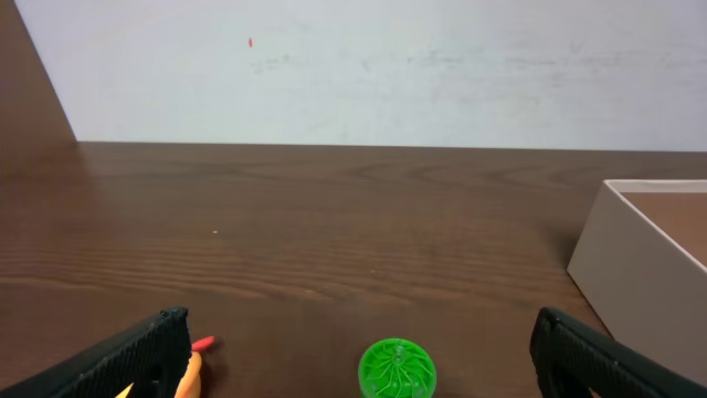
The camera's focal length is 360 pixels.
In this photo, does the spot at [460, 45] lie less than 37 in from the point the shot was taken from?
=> Yes.
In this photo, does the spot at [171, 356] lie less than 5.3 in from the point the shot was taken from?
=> Yes.
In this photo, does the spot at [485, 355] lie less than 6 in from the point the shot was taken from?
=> No.
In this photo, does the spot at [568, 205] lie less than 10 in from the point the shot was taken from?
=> No.
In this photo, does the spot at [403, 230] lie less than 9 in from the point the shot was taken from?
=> No.
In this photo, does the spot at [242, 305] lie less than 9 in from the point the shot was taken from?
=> No.
